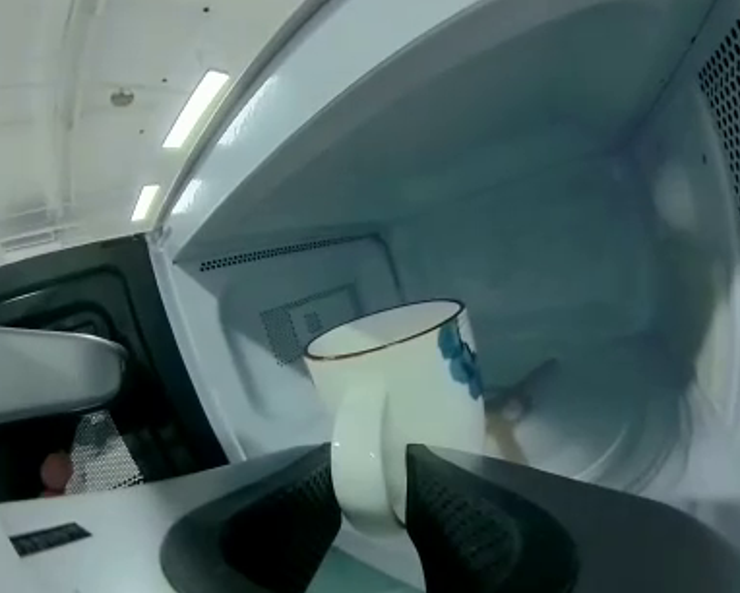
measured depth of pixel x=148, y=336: 17.7 cm.
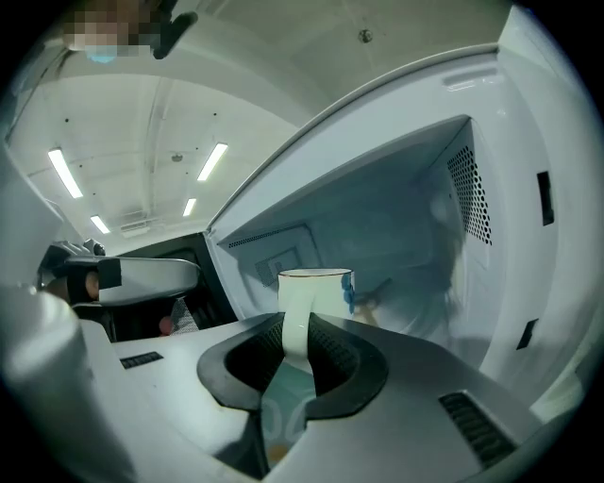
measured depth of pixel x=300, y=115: 120.5 cm.
